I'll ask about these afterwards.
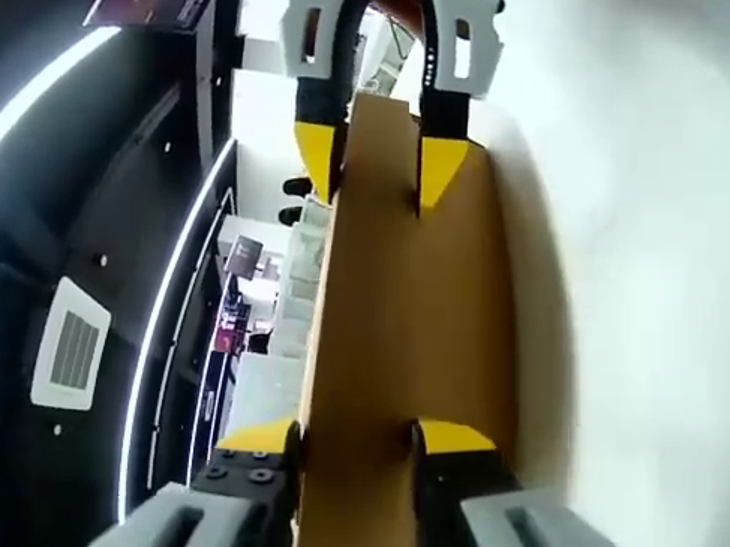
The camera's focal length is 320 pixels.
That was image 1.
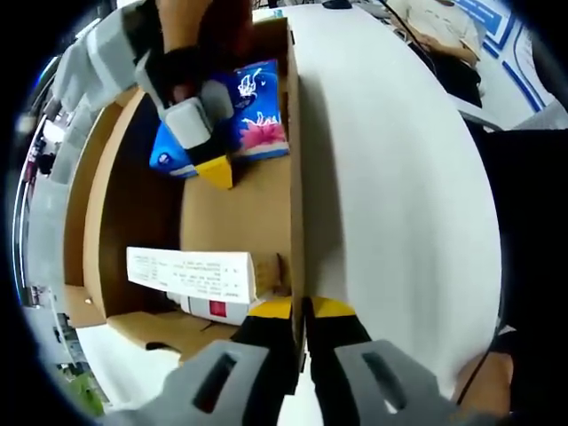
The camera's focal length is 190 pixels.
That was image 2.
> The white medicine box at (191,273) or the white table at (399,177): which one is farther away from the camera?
Probably the white table.
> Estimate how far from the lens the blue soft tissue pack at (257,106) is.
Its depth is about 0.12 m.
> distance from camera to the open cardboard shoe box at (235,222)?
It's about 0.16 m away.
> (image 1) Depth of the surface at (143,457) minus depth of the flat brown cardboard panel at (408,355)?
3.12 m.
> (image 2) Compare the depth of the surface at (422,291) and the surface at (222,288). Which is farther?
The surface at (422,291) is deeper.
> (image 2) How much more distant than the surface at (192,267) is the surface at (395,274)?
The surface at (395,274) is farther by 0.05 m.
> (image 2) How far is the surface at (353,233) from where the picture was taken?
0.15 m or so.
